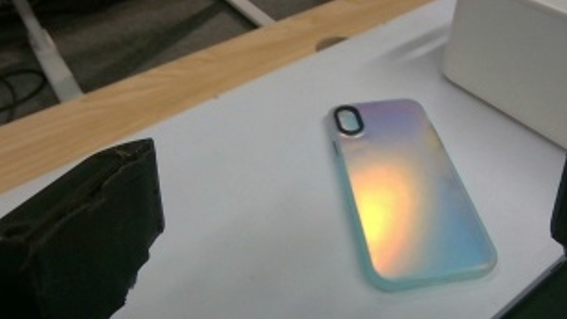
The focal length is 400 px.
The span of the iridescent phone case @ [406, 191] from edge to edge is 0.08 meters.
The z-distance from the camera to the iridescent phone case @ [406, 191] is 0.25 meters.
